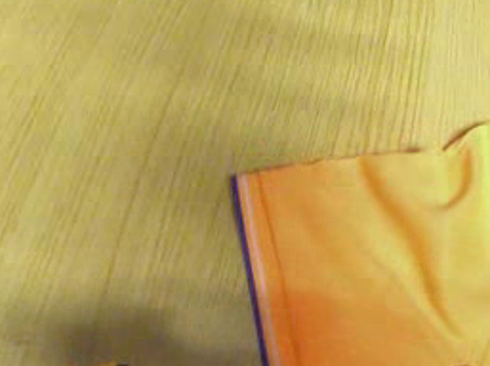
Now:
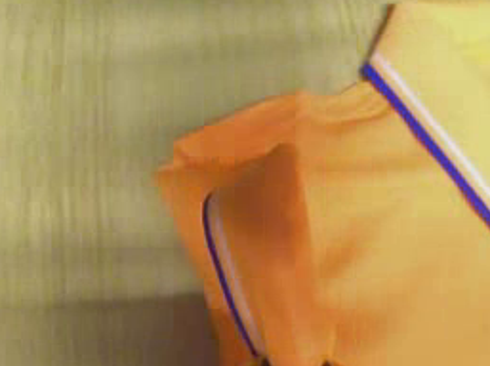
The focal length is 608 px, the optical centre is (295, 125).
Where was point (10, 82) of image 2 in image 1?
[337, 24]
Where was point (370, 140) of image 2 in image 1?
out of view
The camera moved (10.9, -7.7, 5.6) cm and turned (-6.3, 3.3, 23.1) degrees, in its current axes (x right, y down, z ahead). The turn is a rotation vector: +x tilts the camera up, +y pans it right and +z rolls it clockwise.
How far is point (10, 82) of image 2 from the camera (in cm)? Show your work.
In image 1: (337, 24)
Lens distortion: too large to triangulate
Depth by eye ≈ 27.4 cm
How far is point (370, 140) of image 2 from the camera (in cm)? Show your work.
In image 1: out of view, so can't triangulate
Depth by eye ≈ 25.4 cm
